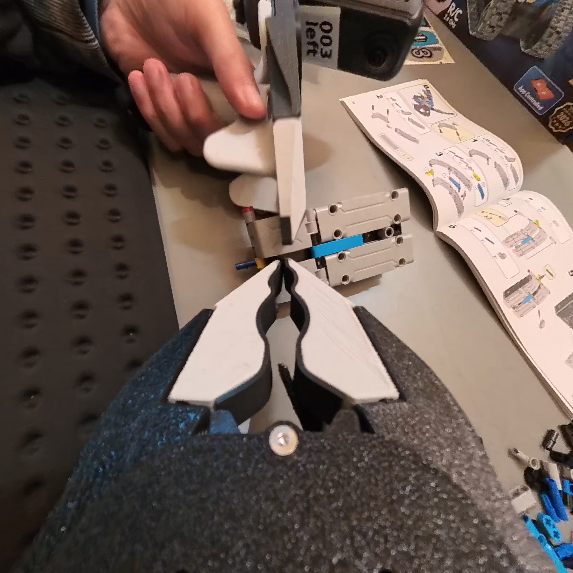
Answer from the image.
Camera-to-open instruction booklet @ (465, 192) range? (in mm)
231 mm
Is it point (257, 130) or the grey table @ (433, 319) that's farther from the camera?
the grey table @ (433, 319)
Point (118, 192) is how far from the camera? (in mm)
176 mm
Between the dark printed box @ (527, 46) and the open instruction booklet @ (465, 192), what's the distance? (in mm)
235 mm
whats closer to the camera point (409, 404) or the dark printed box @ (527, 46)
point (409, 404)
point (350, 88) vs point (339, 278), which is further away
point (350, 88)
How far from the camera would you say point (225, 29) is? (in mm)
133 mm
Straight-line distance, point (118, 192) to the grey table @ (433, 319)? (in mm)
267 mm
